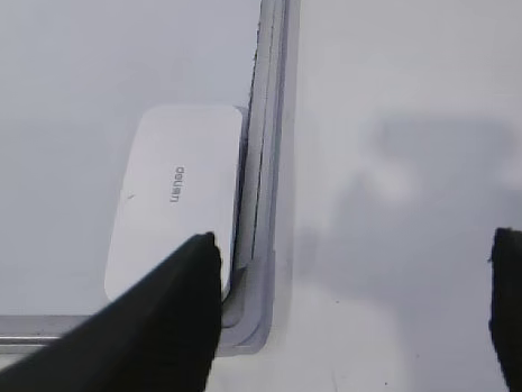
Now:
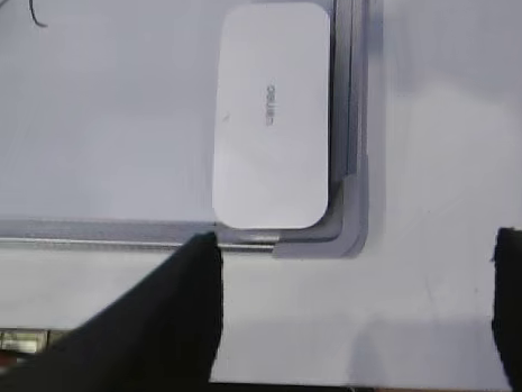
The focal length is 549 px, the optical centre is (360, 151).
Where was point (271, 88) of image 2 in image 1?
[180, 169]
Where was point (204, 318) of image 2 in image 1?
on the gripper
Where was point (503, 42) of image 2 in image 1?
[402, 149]
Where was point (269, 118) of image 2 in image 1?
[175, 196]
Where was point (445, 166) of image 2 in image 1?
[351, 257]
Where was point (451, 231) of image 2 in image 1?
[359, 321]
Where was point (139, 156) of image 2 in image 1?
[27, 250]
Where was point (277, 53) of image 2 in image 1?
[190, 142]
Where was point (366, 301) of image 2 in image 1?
out of view
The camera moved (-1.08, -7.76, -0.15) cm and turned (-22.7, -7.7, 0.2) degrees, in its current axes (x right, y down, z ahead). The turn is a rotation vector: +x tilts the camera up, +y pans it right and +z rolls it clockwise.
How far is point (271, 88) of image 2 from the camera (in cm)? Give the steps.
In image 1: (180, 169)
Lens distortion: small
Corrected for the turn = (180, 169) rotated by (22.7, 7.7, -0.2) degrees = (250, -54)
Parallax in y = -54 − 88 = -142 px
Pixels from centre = -54 − 151 = -205 px
Depth = (focal length × move down − pixels from centre × move ahead) ÷ parallax = (549 × (-7.76) − (-205) × (-0.15)) ÷ (-142) = (-4260.24 − 30.75) ÷ (-142) = -4290.99 ÷ (-142) = 30.2 cm
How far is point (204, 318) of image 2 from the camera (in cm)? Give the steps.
In image 1: it moves with the camera, so can't triangulate
Estimated depth ≈ 10.8 cm
